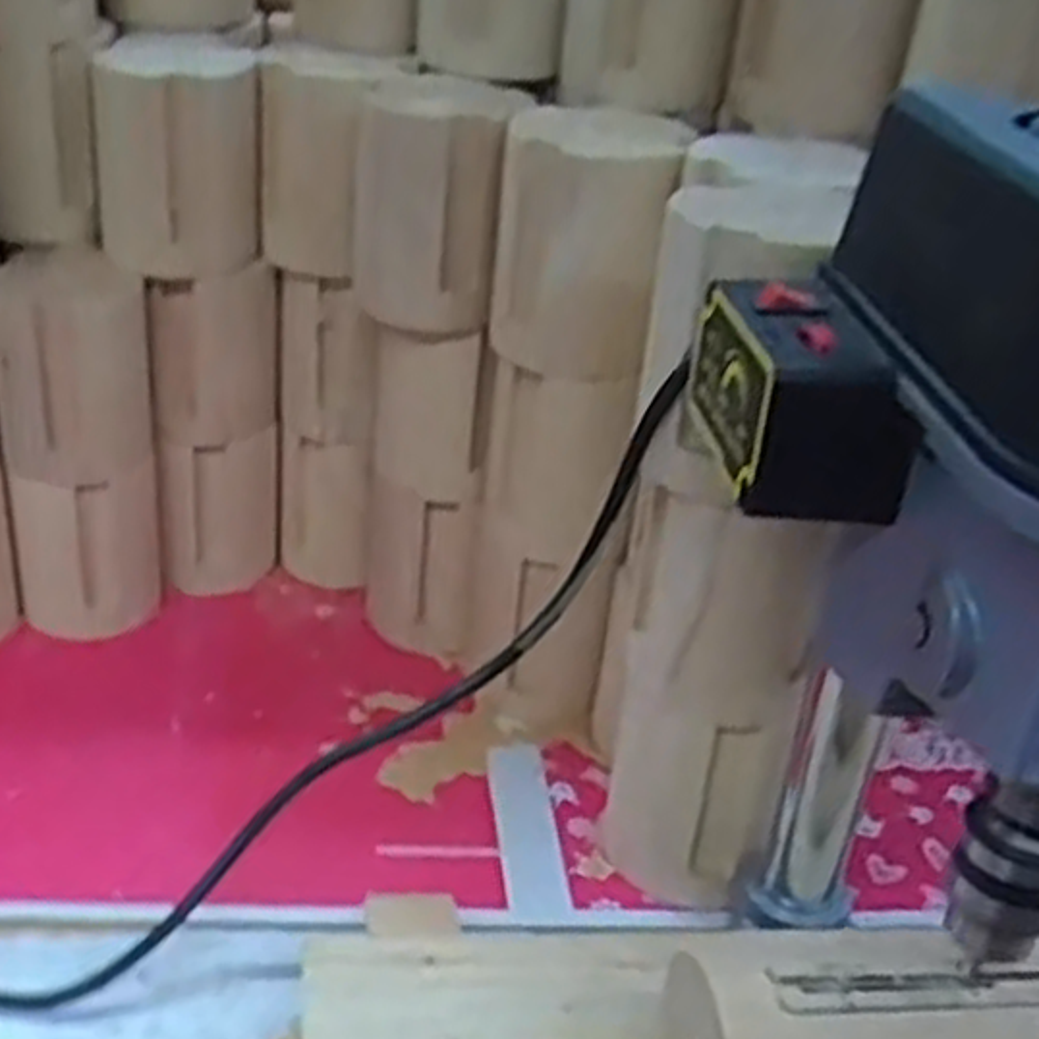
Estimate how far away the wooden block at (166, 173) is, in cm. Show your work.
Edges: (175, 34), (175, 281)
True size ≈ 12.3 cm
Apparent size = 281 − 34 = 247 px
Focal length ≈ 1360 px
Distance = focal length × true size ÷ apparent size = 1360 × 12.3 ÷ 247 = 67.7 cm
